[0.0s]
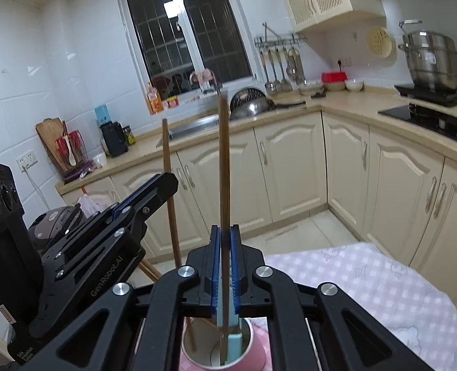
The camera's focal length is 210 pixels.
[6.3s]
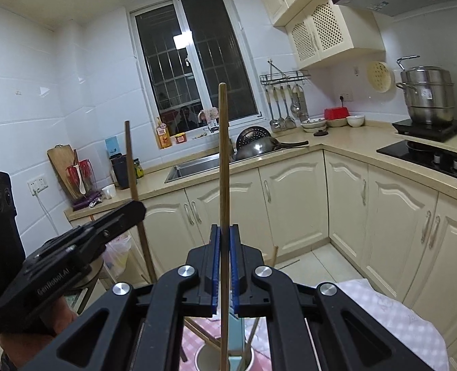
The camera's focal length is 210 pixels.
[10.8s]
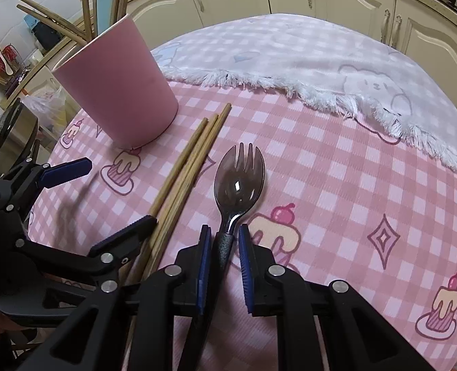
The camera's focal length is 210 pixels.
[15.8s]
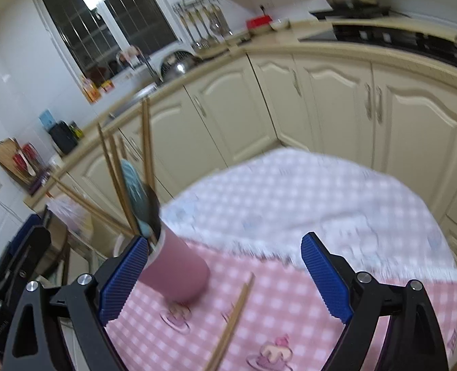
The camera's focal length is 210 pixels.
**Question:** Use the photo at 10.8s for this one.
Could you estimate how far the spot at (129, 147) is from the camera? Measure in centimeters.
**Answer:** 18.6 centimetres.

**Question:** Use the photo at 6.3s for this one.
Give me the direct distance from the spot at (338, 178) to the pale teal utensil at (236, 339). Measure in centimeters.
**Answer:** 111.5 centimetres.

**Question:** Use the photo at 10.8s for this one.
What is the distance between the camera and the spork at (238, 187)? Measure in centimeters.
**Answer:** 13.4 centimetres.

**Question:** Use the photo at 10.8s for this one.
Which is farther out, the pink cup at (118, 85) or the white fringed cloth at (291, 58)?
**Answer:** The white fringed cloth.

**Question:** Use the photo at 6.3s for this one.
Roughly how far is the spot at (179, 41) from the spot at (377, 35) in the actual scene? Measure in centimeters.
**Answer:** 154.1 centimetres.

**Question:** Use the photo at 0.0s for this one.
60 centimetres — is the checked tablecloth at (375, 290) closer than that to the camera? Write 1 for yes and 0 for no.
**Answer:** 1

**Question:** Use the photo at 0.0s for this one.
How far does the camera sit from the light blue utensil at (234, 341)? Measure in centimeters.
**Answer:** 19.2 centimetres.

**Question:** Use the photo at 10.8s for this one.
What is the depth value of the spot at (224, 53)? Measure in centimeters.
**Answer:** 22.3 centimetres.

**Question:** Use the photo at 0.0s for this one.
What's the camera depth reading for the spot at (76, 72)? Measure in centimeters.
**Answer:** 112.1 centimetres.

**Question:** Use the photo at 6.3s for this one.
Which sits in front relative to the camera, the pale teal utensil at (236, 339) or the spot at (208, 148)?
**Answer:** The pale teal utensil at (236, 339).

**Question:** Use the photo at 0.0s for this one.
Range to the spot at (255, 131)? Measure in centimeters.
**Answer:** 110.6 centimetres.

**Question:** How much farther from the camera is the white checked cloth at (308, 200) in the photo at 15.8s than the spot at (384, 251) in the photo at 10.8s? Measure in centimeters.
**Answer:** 19.9 centimetres.

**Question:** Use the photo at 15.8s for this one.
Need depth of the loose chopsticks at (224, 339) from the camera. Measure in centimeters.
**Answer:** 20.7 centimetres.

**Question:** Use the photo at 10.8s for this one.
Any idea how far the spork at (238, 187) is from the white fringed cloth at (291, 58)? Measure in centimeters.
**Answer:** 16.2 centimetres.

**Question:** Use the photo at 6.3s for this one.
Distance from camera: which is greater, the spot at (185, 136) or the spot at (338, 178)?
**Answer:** The spot at (185, 136).

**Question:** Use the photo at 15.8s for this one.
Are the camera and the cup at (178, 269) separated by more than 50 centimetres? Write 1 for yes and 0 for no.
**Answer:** 0

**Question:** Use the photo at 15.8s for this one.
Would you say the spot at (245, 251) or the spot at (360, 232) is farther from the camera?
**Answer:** The spot at (245, 251).

